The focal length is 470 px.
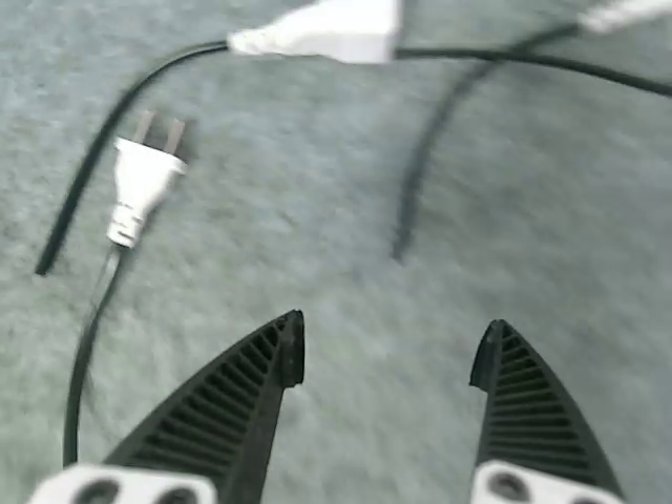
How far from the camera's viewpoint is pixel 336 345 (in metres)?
0.199

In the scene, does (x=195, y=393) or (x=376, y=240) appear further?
(x=376, y=240)

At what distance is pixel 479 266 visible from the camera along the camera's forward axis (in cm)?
20.0

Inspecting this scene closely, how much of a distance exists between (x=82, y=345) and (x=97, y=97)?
0.343 feet

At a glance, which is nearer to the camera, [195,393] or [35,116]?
[195,393]

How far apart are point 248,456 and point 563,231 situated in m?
0.164

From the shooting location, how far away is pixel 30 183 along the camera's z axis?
0.200 metres

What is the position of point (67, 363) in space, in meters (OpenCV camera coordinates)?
(-0.116, 0.046, 0.199)

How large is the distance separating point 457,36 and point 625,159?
88 mm

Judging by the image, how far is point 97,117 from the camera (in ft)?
0.657

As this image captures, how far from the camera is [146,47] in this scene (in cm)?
20.1

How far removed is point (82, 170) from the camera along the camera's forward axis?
0.200 meters

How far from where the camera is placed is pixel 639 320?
0.654ft

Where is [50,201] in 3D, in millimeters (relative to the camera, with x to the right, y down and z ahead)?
(-124, -22, 200)

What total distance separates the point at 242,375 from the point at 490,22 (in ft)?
0.587

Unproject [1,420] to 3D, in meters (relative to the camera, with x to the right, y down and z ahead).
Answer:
(-0.145, 0.071, 0.199)

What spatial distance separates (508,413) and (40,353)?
0.629ft

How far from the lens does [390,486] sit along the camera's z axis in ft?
0.652

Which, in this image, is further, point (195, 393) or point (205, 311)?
point (205, 311)

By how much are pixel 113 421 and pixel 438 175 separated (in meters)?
0.171

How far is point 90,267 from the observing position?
0.199 meters
